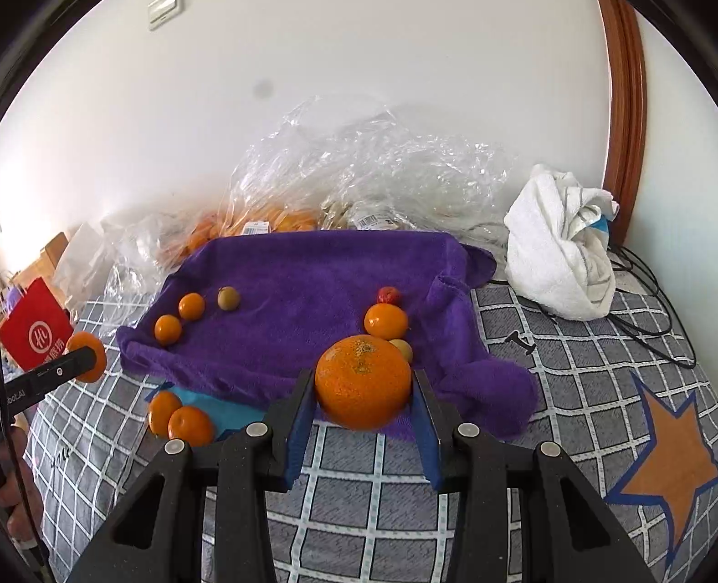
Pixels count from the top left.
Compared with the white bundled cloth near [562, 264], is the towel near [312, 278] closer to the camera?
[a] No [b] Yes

a

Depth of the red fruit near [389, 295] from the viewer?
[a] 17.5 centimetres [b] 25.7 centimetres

b

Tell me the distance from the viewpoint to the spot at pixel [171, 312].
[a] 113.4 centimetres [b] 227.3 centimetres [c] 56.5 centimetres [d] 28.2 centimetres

d

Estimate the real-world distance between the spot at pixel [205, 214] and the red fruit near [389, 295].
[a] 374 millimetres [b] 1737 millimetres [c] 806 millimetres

a

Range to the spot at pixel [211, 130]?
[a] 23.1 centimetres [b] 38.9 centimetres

b

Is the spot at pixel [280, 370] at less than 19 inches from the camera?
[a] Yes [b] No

a

